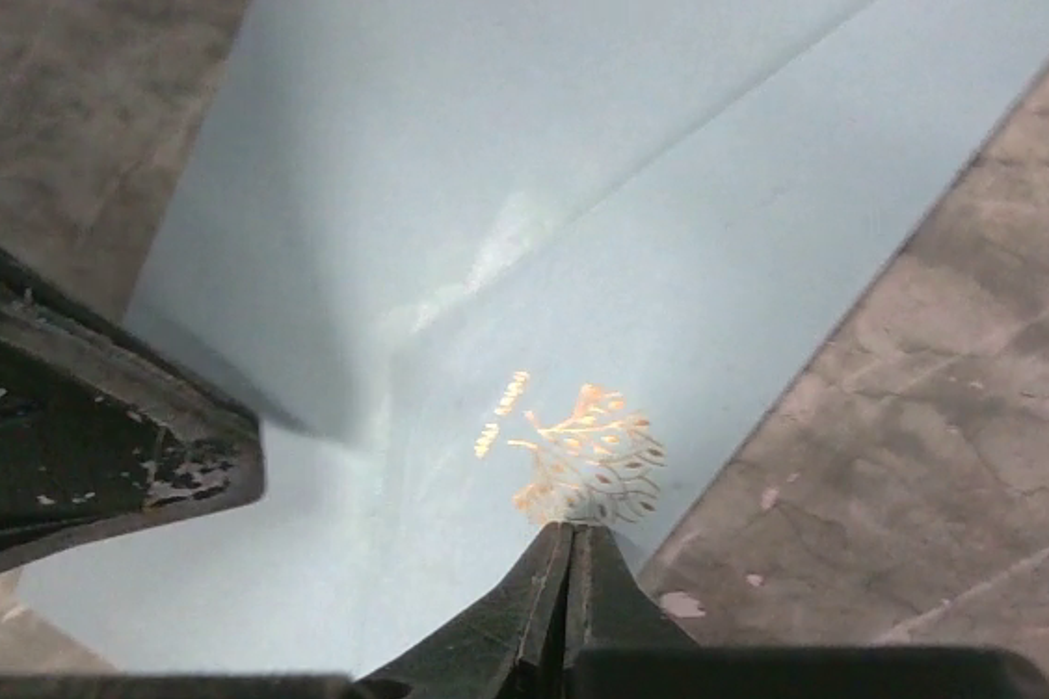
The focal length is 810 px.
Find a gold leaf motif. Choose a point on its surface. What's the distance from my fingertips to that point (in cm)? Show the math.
Where the fingertips would meet: at (576, 540), depth ≈ 14.9 cm
Gold leaf motif: at (596, 452), depth ≈ 15.1 cm
Ahead = object depth - fingertip depth = 15.1 - 14.9 = 0.2 cm
Right of the fingertips ≈ 0.4 cm
Down from the fingertips ≈ -1.6 cm
Total distance = √(ahead² + right² + down²) = √(0.2² + 0.4² + (-1.6)²) = 1.7 cm
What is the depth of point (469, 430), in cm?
15.4
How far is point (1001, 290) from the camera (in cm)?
13.2
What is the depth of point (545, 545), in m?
0.128
